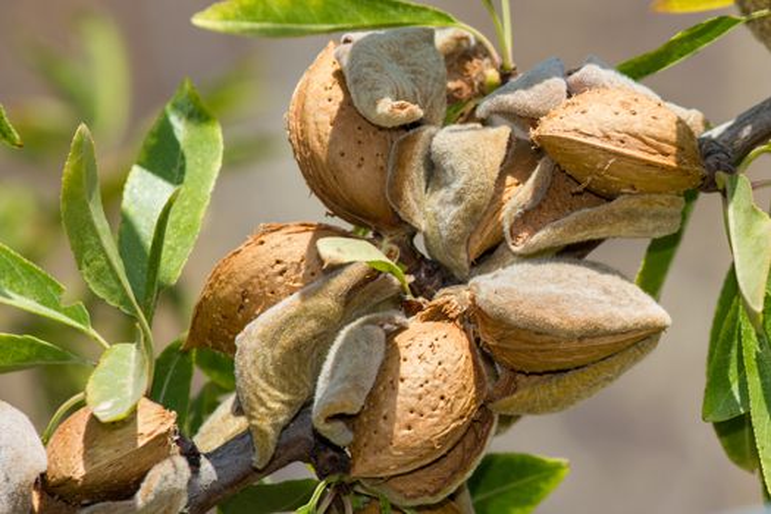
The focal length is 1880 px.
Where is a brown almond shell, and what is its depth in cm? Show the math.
Position in the image: (341, 147)
Edge pixels: (309, 68), (375, 228)
Size in the image = √((375 - 309)² + (228 - 68)²) = 173 px
Actual size ≈ 3.2 cm
Distance from the camera = focal length × actual size / size in the image = 1880 × 3.2 / 173 = 34.8 cm
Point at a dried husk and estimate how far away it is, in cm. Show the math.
Position in the image: (298, 347)
Edge pixels: (247, 417), (362, 263)
Size in the image = √((362 - 247)² + (417 - 263)²) = 192 px
Actual size ≈ 3.3 cm
Distance from the camera = focal length × actual size / size in the image = 1880 × 3.3 / 192 = 32.3 cm
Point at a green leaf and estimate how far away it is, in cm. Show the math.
Position in the image: (157, 181)
Edge pixels: (143, 304), (193, 87)
Size in the image = √((193 - 143)² + (304 - 87)²) = 223 px
Actual size ≈ 4.4 cm
Distance from the camera = focal length × actual size / size in the image = 1880 × 4.4 / 223 = 37.1 cm
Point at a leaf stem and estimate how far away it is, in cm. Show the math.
Position in the image: (62, 414)
Edge pixels: (41, 438), (81, 392)
Size in the image = √((81 - 41)² + (438 - 392)²) = 61 px
Actual size ≈ 1.1 cm
Distance from the camera = focal length × actual size / size in the image = 1880 × 1.1 / 61 = 33.9 cm
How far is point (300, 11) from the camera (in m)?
0.362
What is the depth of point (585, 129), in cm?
32.8
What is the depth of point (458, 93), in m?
0.367
